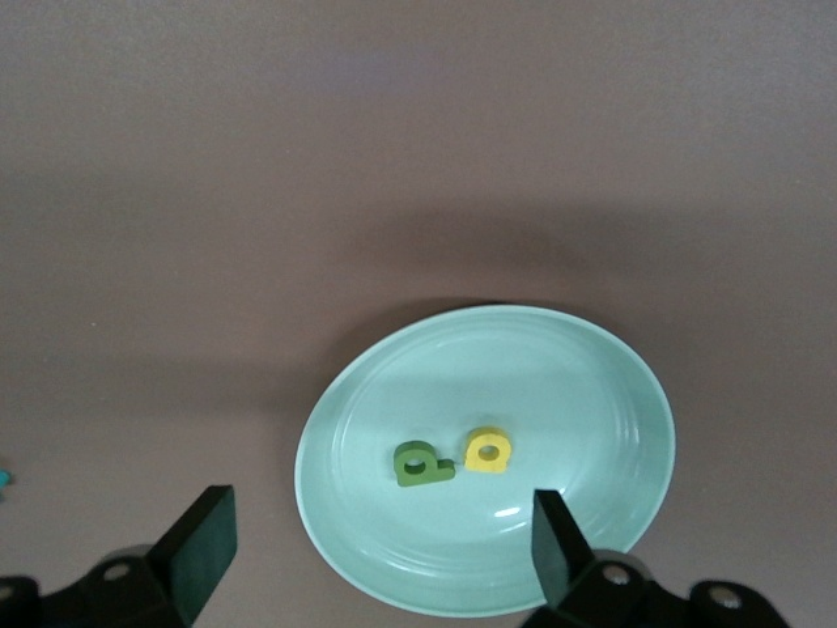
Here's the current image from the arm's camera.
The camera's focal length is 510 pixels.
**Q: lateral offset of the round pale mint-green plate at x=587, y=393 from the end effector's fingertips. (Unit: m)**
right 0.101

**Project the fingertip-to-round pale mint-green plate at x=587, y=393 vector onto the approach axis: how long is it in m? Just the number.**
0.108

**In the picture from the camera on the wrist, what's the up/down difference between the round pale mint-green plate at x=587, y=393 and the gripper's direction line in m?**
up 0.006

